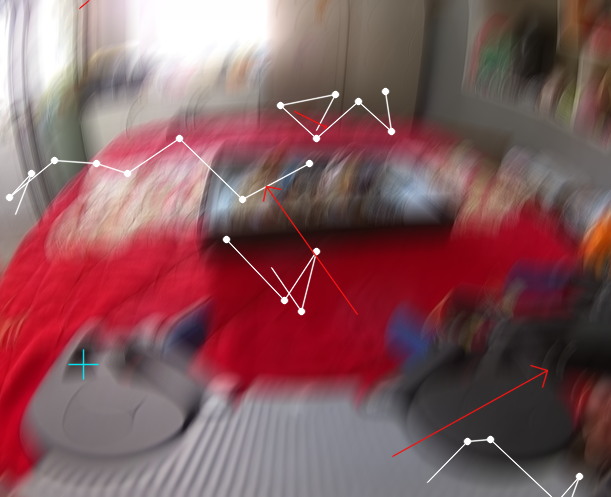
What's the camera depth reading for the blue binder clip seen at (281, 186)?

0.375 m

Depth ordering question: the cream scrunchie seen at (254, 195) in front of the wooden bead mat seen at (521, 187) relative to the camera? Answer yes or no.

Yes

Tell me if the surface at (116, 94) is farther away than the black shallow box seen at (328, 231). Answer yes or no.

Yes

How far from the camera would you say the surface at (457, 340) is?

0.083 m

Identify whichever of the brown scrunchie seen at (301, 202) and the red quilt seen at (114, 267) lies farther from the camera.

The brown scrunchie

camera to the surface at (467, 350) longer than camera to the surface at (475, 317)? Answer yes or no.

No

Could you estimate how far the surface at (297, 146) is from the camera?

0.592 m

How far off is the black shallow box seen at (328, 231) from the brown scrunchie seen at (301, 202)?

0.067 m

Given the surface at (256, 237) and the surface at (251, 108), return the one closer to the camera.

The surface at (256, 237)

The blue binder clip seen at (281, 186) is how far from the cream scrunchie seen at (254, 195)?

0.044 m

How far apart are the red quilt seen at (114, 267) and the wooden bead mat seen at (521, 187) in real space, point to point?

0.859 m

